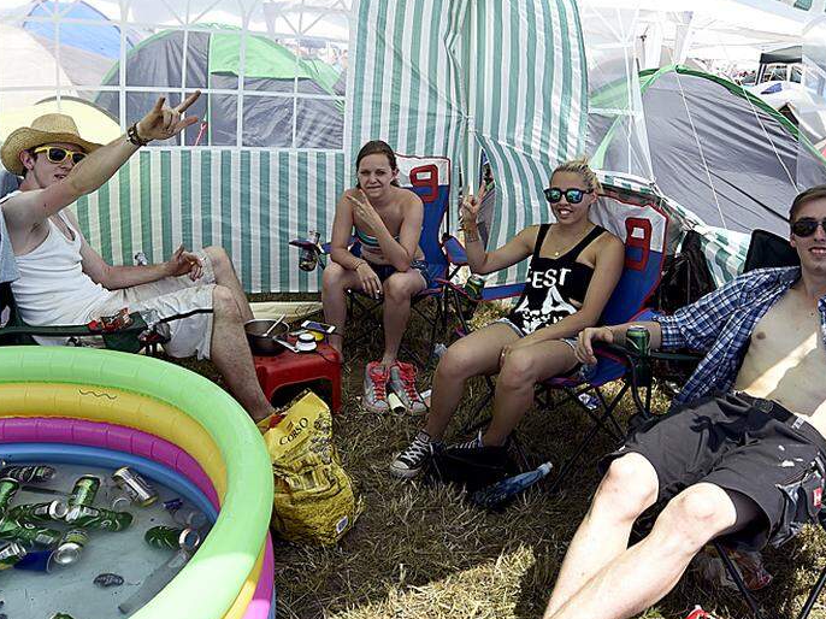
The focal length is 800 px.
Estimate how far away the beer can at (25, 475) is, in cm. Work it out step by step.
Edges: (1, 475), (55, 475)
Actual span ≈ 20.8 cm
Span in the image = 55 - 1 = 54 px
Depth = focal length × actual span / span in the image = 800 × 20.8 / 54 = 308.1 cm
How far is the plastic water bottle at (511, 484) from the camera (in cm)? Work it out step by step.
Edges: (472, 503), (552, 464)
Actual span ≈ 34.3 cm
Span in the image = √((552 - 472)² + (503 - 464)²) = 89 px
Depth = focal length × actual span / span in the image = 800 × 34.3 / 89 = 308.3 cm
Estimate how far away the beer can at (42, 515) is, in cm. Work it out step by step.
Edges: (9, 517), (70, 507)
Actual span ≈ 22.0 cm
Span in the image = √((70 - 9)² + (517 - 507)²) = 62 px
Depth = focal length × actual span / span in the image = 800 × 22.0 / 62 = 283.9 cm
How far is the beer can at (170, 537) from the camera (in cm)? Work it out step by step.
Edges: (144, 535), (202, 539)
Actual span ≈ 19.5 cm
Span in the image = √((202 - 144)² + (539 - 535)²) = 58 px
Depth = focal length × actual span / span in the image = 800 × 19.5 / 58 = 269.0 cm
